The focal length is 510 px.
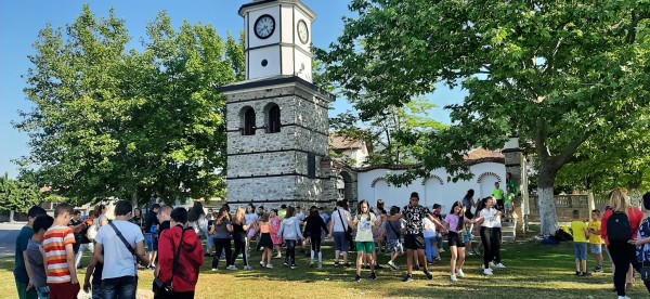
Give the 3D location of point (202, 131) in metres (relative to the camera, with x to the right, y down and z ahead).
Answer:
(-6.59, -0.96, 27.17)

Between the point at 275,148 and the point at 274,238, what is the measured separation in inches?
314

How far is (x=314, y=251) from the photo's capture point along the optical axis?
1526 centimetres

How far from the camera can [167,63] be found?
27953 millimetres

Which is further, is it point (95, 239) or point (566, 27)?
point (566, 27)

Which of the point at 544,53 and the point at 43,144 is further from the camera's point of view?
the point at 43,144

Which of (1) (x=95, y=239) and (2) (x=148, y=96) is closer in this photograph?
(1) (x=95, y=239)

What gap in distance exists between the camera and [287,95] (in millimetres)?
23938

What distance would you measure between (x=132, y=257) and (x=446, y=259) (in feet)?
34.8

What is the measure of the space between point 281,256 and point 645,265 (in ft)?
40.2

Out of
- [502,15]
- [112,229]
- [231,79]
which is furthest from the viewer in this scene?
[231,79]

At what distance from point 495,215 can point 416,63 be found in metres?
5.73

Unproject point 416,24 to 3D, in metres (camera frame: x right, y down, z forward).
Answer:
(2.61, -3.56, 14.43)

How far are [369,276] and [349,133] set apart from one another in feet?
67.2

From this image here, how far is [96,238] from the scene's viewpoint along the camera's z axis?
19.5 ft

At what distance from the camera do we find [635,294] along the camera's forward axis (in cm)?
943

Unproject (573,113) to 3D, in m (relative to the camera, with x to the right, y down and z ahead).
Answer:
(6.09, -0.89, 12.41)

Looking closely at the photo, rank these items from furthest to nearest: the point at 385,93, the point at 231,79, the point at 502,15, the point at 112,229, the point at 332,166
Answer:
1. the point at 231,79
2. the point at 332,166
3. the point at 385,93
4. the point at 502,15
5. the point at 112,229

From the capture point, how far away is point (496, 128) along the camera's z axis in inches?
546

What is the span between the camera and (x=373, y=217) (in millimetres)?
12531

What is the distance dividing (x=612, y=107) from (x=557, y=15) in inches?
108

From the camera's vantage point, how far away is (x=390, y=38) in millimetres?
16016

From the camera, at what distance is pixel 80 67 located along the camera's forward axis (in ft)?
88.5
